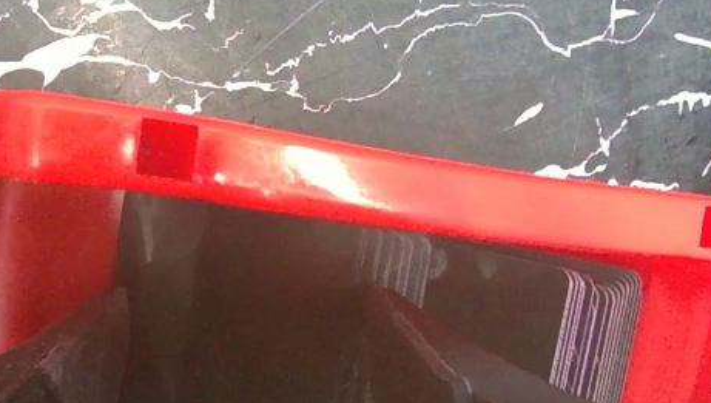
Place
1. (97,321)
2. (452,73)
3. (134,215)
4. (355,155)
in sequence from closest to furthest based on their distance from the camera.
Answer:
(355,155) < (97,321) < (134,215) < (452,73)

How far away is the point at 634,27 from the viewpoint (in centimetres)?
20.9

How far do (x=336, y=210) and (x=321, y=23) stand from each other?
0.293 feet

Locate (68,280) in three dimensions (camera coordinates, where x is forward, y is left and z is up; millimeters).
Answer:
(130, 59, -16)

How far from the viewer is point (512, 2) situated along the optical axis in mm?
190

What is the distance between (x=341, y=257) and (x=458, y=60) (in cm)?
7.2

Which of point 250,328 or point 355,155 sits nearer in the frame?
point 355,155

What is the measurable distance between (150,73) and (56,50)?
0.070 ft

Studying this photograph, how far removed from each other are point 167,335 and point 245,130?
0.229 ft

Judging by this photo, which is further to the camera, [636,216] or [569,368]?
[569,368]

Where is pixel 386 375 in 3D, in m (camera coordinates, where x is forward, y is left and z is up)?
(0.125, -0.005, -0.032)

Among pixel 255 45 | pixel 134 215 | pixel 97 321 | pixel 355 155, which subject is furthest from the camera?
pixel 255 45

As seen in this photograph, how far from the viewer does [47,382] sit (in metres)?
0.09

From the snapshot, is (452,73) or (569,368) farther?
(452,73)

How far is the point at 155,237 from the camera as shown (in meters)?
0.13

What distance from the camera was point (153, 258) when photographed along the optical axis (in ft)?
0.44

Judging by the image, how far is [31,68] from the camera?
13.9cm

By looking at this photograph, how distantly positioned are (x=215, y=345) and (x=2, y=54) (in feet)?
0.26

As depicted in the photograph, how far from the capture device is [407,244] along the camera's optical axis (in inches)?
5.60

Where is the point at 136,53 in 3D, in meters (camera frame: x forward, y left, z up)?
(0.148, 0.050, 0.034)

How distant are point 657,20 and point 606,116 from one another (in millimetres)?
33

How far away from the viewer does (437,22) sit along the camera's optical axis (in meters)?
0.18

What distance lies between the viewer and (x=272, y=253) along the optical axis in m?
0.14
